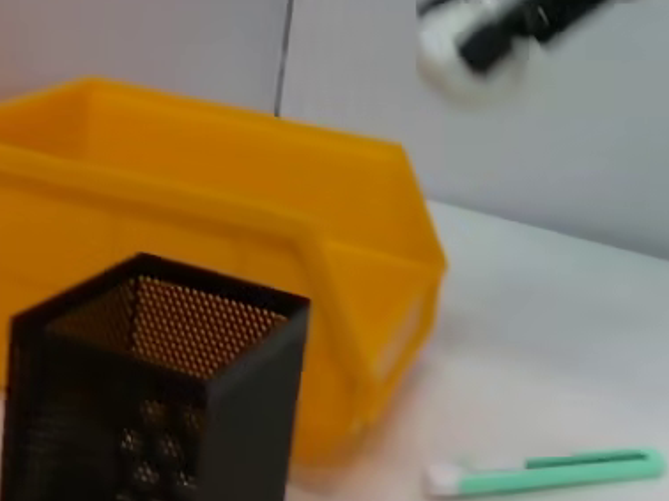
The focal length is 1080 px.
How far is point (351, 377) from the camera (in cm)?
45.1
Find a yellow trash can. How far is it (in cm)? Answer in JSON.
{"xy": [73, 177], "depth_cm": 45.6}
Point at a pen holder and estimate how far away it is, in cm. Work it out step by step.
Position in the image: (153, 390)
Edges: (9, 379), (295, 398)
Size in pixels = √((295 − 9)² + (398 − 379)²) = 287 px
Physical size ≈ 9.4 cm
Distance = focal length × physical size ÷ size in pixels = 1080 × 9.4 ÷ 287 = 35.4 cm
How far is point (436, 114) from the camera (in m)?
0.885
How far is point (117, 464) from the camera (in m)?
0.335
